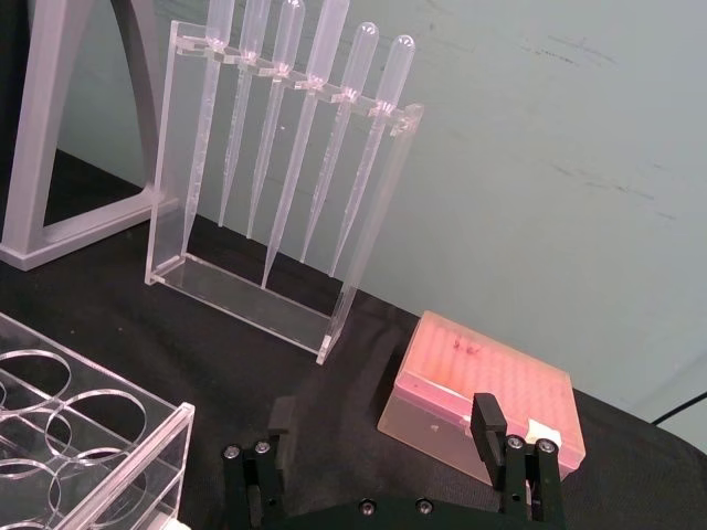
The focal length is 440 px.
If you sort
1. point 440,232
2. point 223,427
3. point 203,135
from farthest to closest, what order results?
point 440,232
point 203,135
point 223,427

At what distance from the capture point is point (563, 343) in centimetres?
69.0

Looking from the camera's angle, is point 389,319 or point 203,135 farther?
point 389,319

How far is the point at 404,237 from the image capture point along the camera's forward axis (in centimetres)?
70.8

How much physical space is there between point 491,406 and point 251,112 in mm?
680

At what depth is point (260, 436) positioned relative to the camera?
0.26m

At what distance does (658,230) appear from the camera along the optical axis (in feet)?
1.88

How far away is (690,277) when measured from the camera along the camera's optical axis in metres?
0.58

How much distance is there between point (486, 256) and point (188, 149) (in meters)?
0.49

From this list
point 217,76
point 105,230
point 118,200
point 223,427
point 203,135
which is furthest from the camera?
point 118,200

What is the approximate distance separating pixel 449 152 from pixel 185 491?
0.55 metres

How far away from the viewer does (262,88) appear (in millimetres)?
691

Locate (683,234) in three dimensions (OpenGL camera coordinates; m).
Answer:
(0.434, 0.041, -0.566)

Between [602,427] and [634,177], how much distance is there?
0.35m

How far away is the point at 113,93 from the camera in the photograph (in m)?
0.80

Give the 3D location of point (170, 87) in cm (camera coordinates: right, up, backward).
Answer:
(-11.5, 11.3, -27.2)

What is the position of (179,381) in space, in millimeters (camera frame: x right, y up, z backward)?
(-109, -73, -273)

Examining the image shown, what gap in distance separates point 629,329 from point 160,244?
2.131 ft

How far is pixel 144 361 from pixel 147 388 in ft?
0.07

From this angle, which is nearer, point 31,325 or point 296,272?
point 31,325

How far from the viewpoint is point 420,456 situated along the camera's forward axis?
11.34 inches

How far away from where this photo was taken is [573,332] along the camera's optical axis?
2.219 ft
